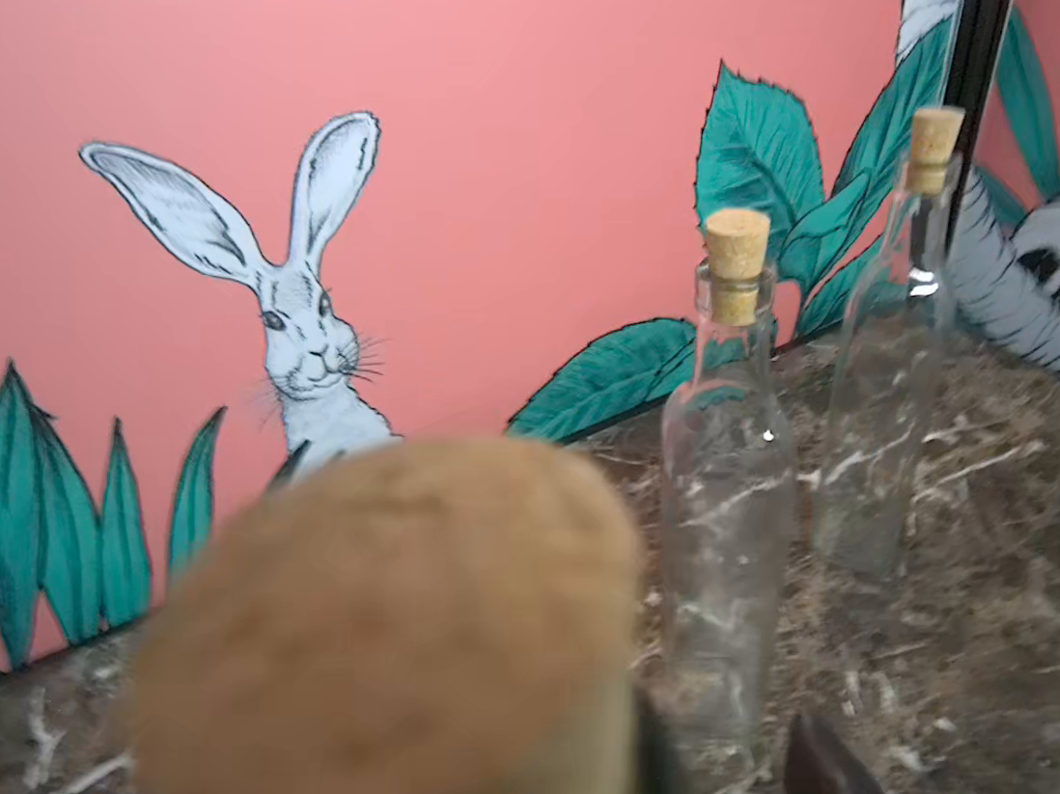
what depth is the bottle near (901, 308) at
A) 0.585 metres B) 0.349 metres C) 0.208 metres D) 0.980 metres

B

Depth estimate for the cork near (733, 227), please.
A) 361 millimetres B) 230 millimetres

B

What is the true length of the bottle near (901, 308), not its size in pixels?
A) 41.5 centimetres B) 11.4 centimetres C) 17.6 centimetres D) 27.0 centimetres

D

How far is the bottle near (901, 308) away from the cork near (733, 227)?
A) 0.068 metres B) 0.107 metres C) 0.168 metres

C

